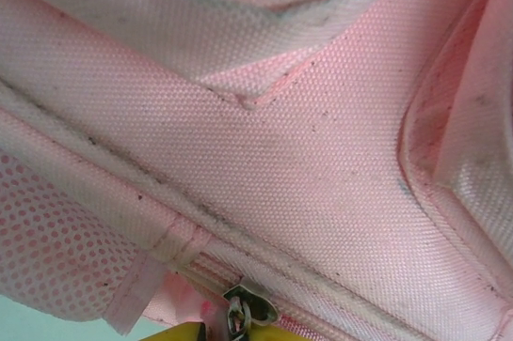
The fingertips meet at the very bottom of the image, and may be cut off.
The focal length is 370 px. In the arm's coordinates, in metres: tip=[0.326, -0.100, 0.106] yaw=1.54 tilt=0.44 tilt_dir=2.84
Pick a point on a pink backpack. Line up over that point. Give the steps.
Pink backpack: at (292, 166)
Going straight down, the gripper lands at: (223, 338)
Gap right in the picture ≈ 0.015 m
Gap up in the picture ≈ 0.042 m
Picture right, in the arm's axes = (cos(yaw), sin(yaw)) = (cos(1.54), sin(1.54)) = (0.031, 1.000)
Picture up, in the arm's axes = (-sin(yaw), cos(yaw)) = (-1.000, 0.031)
Move = gap right · picture right + gap up · picture up = 0.015 · (0.031, 1.000) + 0.042 · (-1.000, 0.031) = (-0.042, 0.016) m
New position = tip + move = (0.326, -0.100) + (-0.042, 0.016) = (0.284, -0.084) m
Length of the move = √((-0.042)² + 0.016²) = 0.045 m
Lined up to begin with (within 0.02 m)? 0.045 ≥ 0.02, so no
